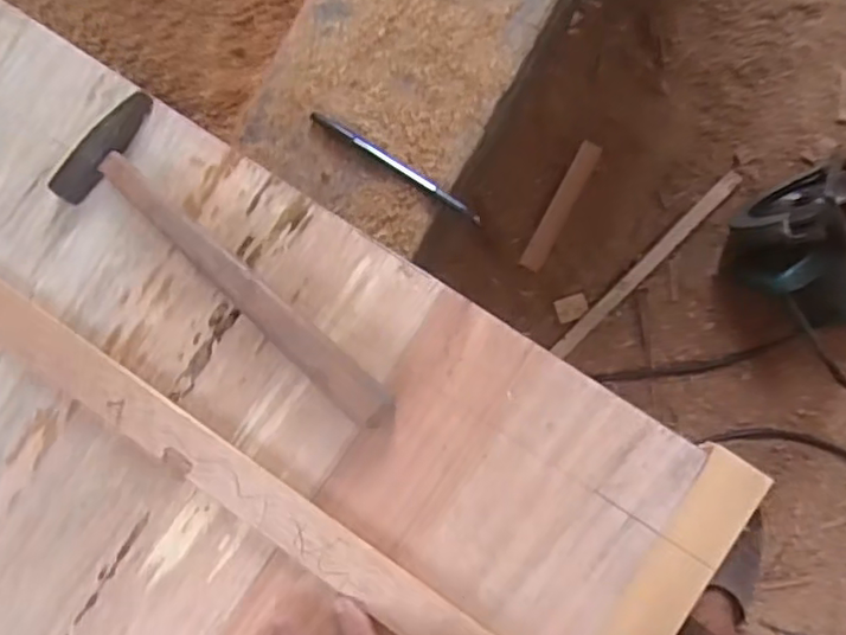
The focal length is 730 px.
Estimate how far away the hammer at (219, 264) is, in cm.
49.7
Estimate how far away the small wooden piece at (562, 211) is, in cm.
113.9
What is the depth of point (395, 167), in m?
0.56
